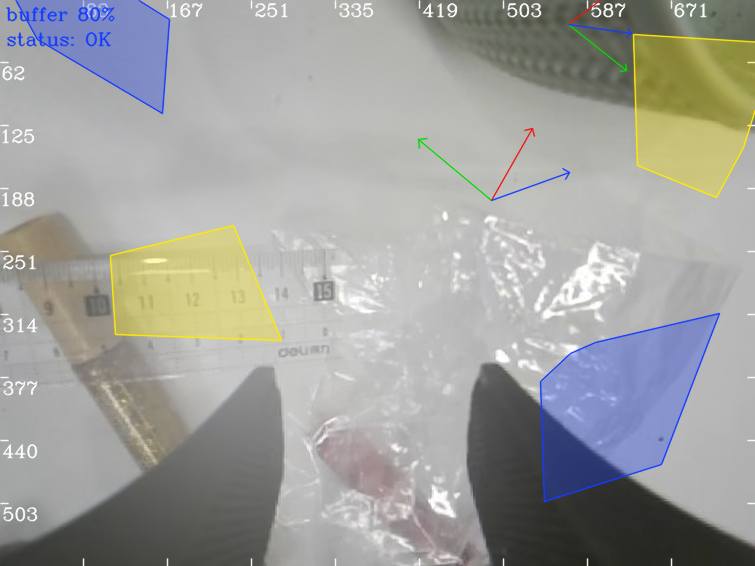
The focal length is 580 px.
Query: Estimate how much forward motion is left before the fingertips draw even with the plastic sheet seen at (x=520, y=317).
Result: About 0.062 metres along the axis.
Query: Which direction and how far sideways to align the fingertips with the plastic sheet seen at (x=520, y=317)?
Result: Maybe 0.048 metres right.
